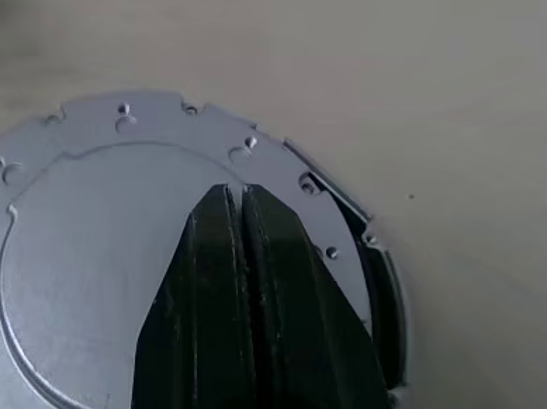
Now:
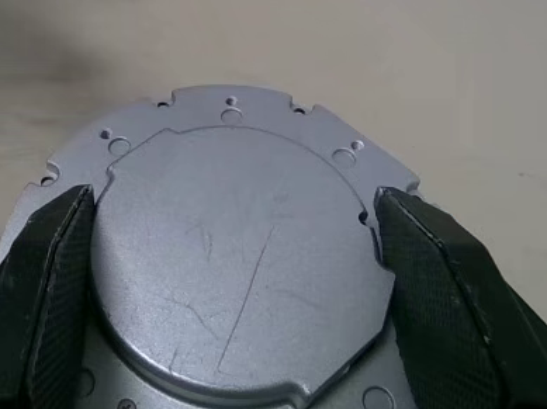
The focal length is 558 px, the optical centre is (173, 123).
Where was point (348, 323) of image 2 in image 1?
[154, 246]
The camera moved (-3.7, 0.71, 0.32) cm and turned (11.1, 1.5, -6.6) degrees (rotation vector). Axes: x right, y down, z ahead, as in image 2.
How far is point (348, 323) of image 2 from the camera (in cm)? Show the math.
In image 1: (154, 246)
Lens distortion: small
Without the rotation = (154, 246) rotated by (-11.1, -1.5, 6.6) degrees = (116, 362)
Disparity in x = 116 - 348 = -232 px
Pixels from centre = 116 - 173 = -57 px
Depth = (focal length * move right - pixels from centre * move ahead) / disparity = (558 * (-3.7) - (-57) * 0.32) / (-232) = (-2064.6 - (-18.24)) / (-232) = -2046.36 / (-232) = 8.8 cm
